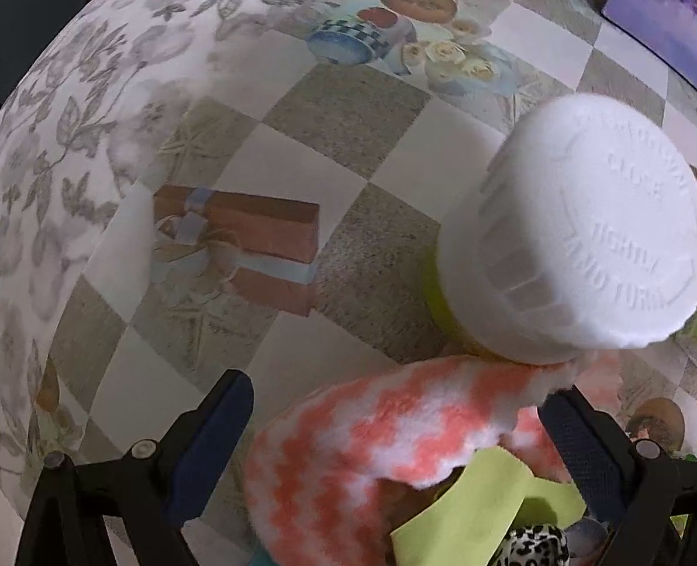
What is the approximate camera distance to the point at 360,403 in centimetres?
10.7

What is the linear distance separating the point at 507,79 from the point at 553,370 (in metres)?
0.168

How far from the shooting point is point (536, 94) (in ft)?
0.541

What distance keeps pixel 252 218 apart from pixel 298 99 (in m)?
0.071

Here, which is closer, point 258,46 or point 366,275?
point 366,275

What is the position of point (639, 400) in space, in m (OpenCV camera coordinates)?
(0.147, 0.063, 0.132)

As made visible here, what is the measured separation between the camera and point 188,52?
0.192m

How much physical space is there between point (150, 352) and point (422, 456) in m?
0.137

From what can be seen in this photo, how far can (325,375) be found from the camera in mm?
150

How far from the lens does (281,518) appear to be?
11.0cm

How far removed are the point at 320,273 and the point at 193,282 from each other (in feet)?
0.208

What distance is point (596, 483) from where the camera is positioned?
0.202 ft

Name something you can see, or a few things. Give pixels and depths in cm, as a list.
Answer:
- lime cloth [482, 532]: 9.1 cm
- white-lidded bottle [587, 235]: 4.8 cm
- fluffy pink-and-white zigzag cloth [370, 433]: 10.2 cm

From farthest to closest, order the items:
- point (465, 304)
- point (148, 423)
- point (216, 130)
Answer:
point (216, 130) → point (148, 423) → point (465, 304)

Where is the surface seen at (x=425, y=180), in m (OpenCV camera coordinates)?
(0.036, -0.048, 0.161)

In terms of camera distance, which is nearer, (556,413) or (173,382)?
(556,413)

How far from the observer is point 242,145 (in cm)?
17.3

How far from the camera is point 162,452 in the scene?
2.78 inches
